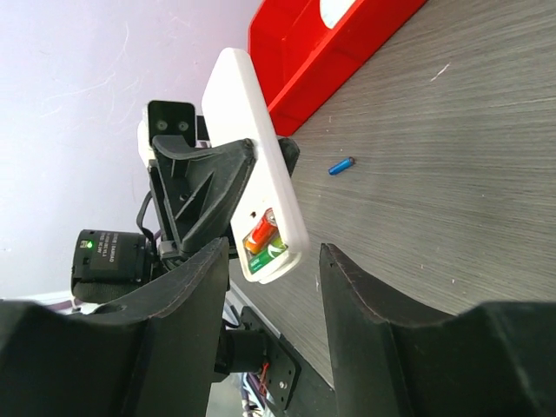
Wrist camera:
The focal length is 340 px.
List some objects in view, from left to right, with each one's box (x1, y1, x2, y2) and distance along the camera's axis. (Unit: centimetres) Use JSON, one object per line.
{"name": "white object", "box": [137, 120, 156, 168], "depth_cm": 28.4}
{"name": "white object", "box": [202, 49, 309, 283], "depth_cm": 18.9}
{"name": "orange battery", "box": [244, 208, 278, 255], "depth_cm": 17.1}
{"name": "red plastic bin", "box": [248, 0, 426, 136], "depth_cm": 63.3}
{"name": "green battery", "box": [248, 236, 287, 274], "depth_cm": 16.3}
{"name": "blue battery", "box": [328, 157, 355, 175], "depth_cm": 44.3}

